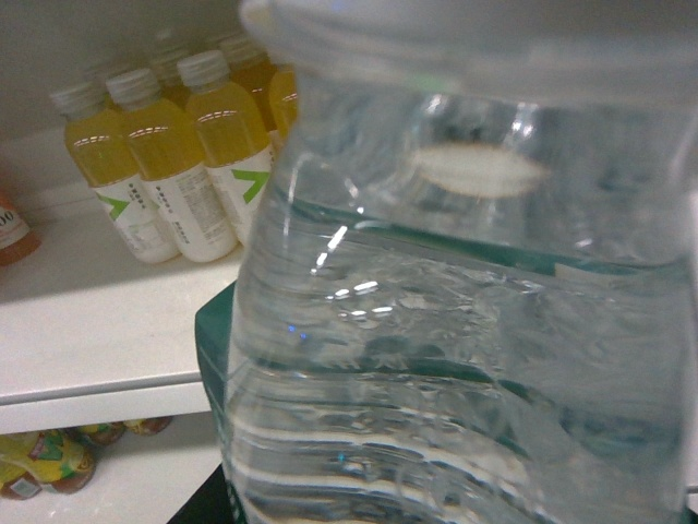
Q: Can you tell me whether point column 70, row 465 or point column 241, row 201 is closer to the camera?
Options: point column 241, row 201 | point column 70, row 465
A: point column 241, row 201
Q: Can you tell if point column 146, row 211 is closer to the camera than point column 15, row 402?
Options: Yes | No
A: No
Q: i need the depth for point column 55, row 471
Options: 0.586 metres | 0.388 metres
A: 0.586 metres
